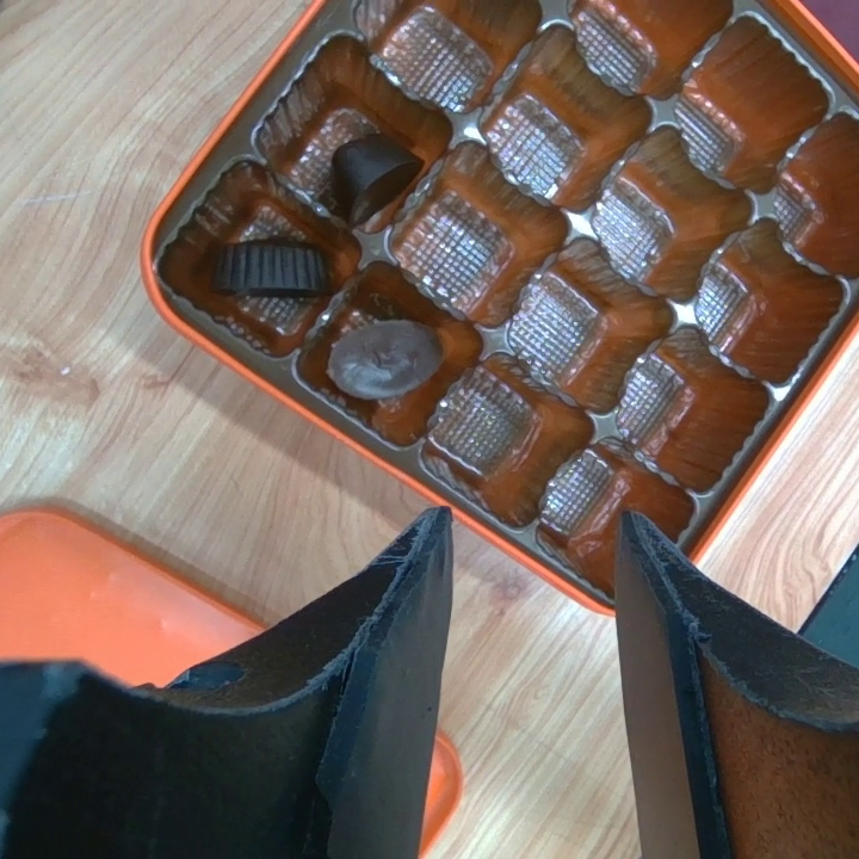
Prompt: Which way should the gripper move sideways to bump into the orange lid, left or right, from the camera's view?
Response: left

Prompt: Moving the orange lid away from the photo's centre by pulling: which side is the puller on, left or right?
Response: left

